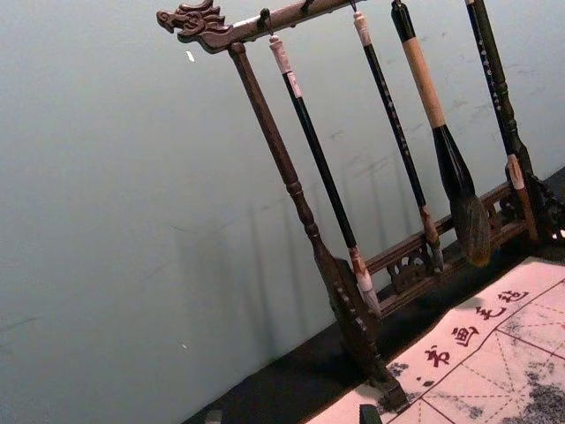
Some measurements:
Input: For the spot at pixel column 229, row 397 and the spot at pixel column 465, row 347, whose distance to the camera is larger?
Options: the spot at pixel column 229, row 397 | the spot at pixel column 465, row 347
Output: the spot at pixel column 229, row 397
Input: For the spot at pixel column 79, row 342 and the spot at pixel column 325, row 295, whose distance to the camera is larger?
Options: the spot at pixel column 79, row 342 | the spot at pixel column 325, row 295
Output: the spot at pixel column 325, row 295
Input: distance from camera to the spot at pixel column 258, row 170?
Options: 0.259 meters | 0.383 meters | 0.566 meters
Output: 0.383 meters
